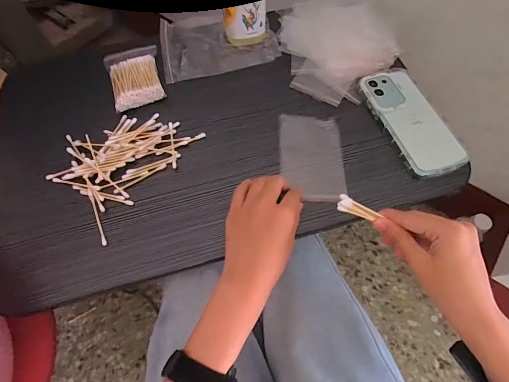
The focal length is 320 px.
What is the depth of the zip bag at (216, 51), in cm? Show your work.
Edges: (161, 55), (276, 36)
Real size parallel to the image plane ≈ 18.4 cm
Apparent size = √((276 − 161)² + (55 − 36)²) = 117 px
Distance from the camera = focal length × real size / apparent size = 320 × 18.4 / 117 = 50.3 cm
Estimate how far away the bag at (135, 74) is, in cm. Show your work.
Edges: (129, 49), (143, 105)
Real size parallel to the image plane ≈ 8.4 cm
Apparent size = √((143 − 129)² + (105 − 49)²) = 58 px
Distance from the camera = focal length × real size / apparent size = 320 × 8.4 / 58 = 46.3 cm
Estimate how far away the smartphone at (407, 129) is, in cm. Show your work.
Edges: (375, 73), (447, 172)
Real size parallel to the image plane ≈ 16.3 cm
Apparent size = √((447 − 375)² + (172 − 73)²) = 122 px
Distance from the camera = focal length × real size / apparent size = 320 × 16.3 / 122 = 42.8 cm
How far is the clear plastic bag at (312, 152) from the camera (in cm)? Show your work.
Edges: (312, 116), (312, 201)
Real size parallel to the image plane ≈ 10.8 cm
Apparent size = 201 − 116 = 85 px
Distance from the camera = focal length × real size / apparent size = 320 × 10.8 / 85 = 40.7 cm
